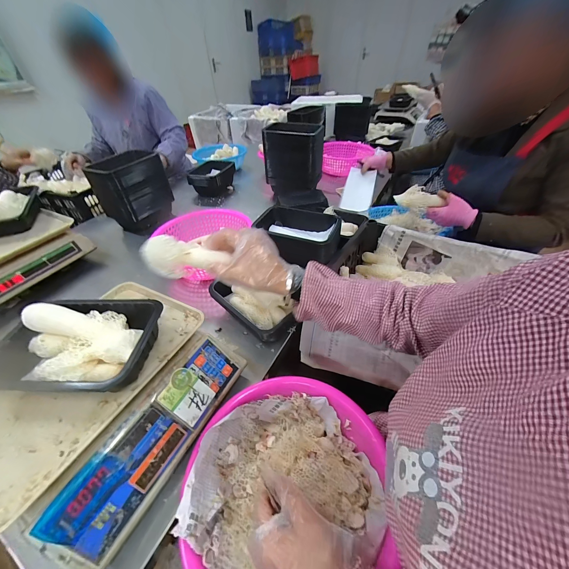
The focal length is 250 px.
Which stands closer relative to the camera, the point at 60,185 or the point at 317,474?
the point at 317,474

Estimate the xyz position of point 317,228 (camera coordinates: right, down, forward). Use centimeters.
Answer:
(10.0, -16.8, 75.3)

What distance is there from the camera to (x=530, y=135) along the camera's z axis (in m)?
0.580

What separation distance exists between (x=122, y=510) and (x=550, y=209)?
0.984 m

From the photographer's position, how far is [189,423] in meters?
0.397

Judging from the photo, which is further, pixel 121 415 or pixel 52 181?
pixel 52 181

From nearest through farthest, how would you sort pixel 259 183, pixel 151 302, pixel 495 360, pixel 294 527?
pixel 495 360, pixel 294 527, pixel 151 302, pixel 259 183

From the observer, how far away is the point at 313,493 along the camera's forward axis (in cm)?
36.7

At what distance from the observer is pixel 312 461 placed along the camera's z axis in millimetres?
391

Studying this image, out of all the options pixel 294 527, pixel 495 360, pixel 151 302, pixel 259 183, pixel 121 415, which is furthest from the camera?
pixel 259 183

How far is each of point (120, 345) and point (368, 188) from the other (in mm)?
1014

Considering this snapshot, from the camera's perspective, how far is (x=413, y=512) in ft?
0.720

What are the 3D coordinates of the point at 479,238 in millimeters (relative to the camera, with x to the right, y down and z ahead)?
(527, -124, 678)

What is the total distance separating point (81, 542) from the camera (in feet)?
0.955

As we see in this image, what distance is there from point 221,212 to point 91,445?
66.1 centimetres

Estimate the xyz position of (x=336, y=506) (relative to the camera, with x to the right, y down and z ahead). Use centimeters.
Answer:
(7.4, 31.5, 35.6)

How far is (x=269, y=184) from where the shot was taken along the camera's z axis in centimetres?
110.0

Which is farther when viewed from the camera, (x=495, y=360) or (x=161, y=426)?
(x=161, y=426)

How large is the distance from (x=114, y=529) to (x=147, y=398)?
0.148 m

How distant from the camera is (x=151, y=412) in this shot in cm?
37.0

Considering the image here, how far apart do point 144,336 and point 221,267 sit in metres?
0.167

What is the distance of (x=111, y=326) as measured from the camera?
0.389 meters

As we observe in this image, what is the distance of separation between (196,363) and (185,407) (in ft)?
0.221
